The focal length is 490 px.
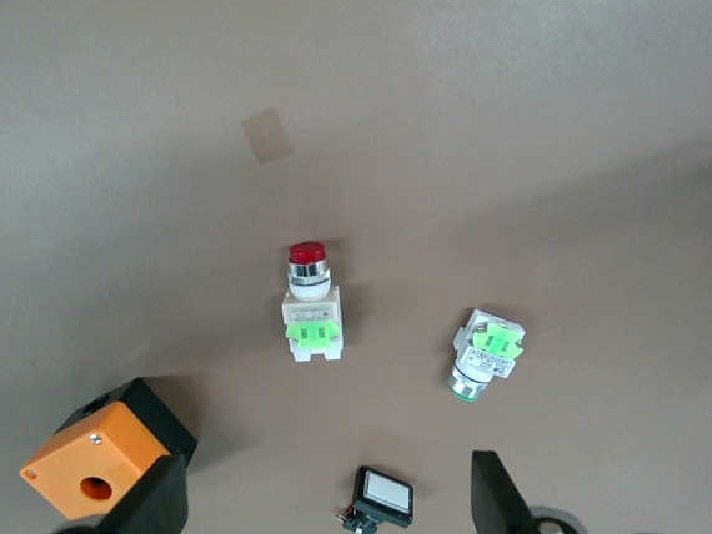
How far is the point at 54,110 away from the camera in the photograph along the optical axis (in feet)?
0.999

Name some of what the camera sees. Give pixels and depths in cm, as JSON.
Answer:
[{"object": "orange block", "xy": [90, 463], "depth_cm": 32.0}, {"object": "red button", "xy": [310, 305], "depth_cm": 31.7}]

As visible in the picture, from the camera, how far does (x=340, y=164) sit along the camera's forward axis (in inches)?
12.37

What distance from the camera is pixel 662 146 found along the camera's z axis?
0.308 metres

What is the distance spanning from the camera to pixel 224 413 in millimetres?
382

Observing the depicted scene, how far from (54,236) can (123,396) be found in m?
0.122

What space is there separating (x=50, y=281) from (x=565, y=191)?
36.1 cm

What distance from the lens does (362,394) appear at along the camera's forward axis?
1.230 ft

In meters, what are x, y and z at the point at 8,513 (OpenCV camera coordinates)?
(-0.306, 0.217, 0.421)

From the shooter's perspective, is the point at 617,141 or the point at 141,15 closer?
the point at 141,15

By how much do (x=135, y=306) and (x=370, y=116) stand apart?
0.213 metres

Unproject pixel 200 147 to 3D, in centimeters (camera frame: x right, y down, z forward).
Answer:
(-9.9, -7.6, 31.1)

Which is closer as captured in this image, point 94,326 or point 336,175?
point 336,175

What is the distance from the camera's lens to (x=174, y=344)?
362 millimetres

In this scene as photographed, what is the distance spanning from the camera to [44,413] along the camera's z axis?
15.12 inches

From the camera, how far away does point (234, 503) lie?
415 mm

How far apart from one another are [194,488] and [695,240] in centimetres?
43.5

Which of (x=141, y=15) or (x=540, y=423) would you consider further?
(x=540, y=423)
